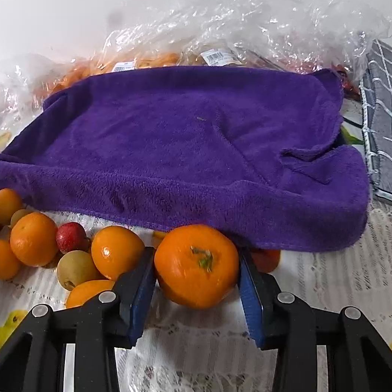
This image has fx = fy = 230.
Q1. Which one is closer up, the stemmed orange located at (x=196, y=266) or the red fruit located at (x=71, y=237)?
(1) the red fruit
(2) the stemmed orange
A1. 2

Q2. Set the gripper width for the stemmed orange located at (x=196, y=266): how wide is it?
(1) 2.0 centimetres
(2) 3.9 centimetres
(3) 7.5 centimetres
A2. 2

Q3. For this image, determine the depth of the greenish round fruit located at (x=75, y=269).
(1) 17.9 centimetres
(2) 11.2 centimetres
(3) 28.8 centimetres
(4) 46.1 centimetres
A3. 2

